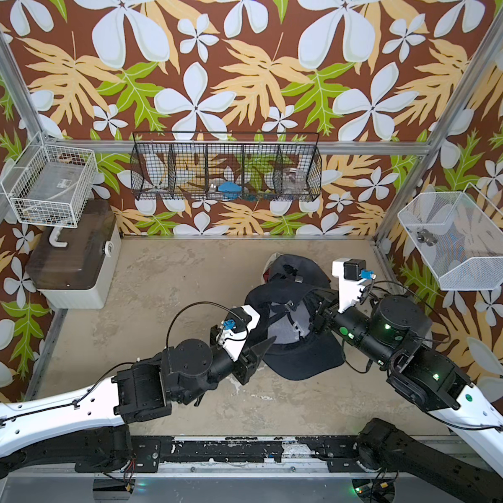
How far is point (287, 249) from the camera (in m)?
1.20
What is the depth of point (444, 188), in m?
0.92
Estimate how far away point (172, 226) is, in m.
1.25
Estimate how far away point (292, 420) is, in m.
0.81
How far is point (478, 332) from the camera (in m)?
0.79
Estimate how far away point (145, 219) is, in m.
1.21
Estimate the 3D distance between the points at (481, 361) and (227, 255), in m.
0.81
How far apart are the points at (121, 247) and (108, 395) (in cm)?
80.4
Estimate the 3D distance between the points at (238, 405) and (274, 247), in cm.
62.0
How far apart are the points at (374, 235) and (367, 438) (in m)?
0.84
